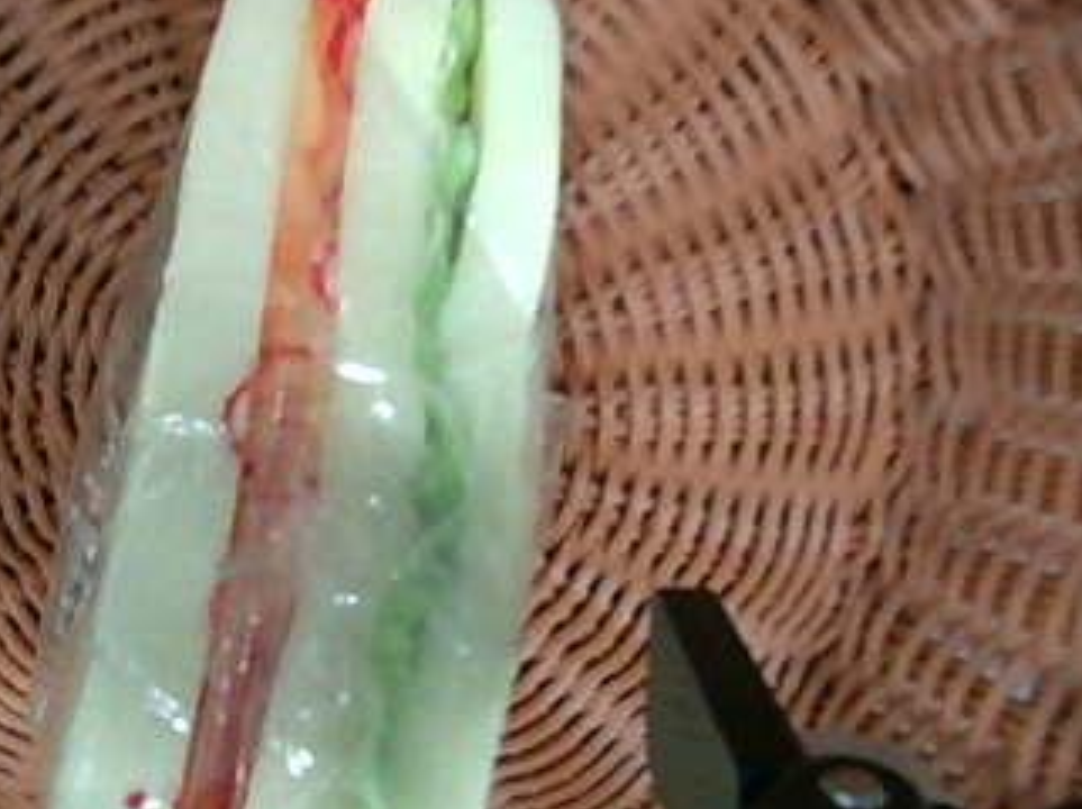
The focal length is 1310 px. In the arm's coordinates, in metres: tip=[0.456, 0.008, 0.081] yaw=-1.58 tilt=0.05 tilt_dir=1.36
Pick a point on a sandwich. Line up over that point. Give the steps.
Sandwich: at (321, 507)
Where the gripper would land: (310, 638)
Offset right in the picture ≈ 0.002 m
Offset up in the picture ≈ 0.020 m
Picture right, in the arm's axes = (cos(yaw), sin(yaw)) = (cos(-1.58), sin(-1.58)) = (-0.009, -1.000)
Picture up, in the arm's axes = (-sin(yaw), cos(yaw)) = (1.000, -0.009)
Move = offset right × picture right + offset up × picture up = 0.002 × (-0.009, -1.000) + 0.020 × (1.000, -0.009) = (0.020, -0.002) m
New position = tip + move = (0.456, 0.008) + (0.020, -0.002) = (0.476, 0.006) m
Length of the move = √(0.020² + (-0.002)²) = 0.02010 m
Lined up before the move (within 0.02 m)? 0.02010 ≥ 0.02, so no
